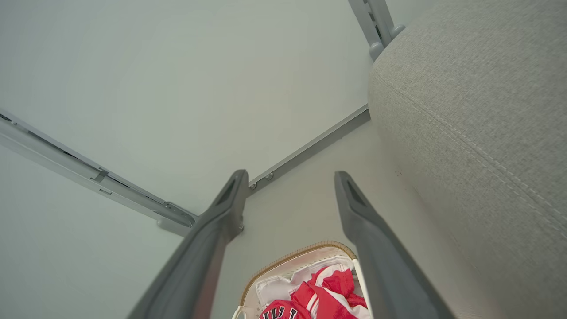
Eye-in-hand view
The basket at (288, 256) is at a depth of 46.6 cm.
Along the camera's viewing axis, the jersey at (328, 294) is 38.6 cm out.
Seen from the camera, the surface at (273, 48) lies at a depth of 59.1 cm.
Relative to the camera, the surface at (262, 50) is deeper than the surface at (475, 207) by 39.5 cm.
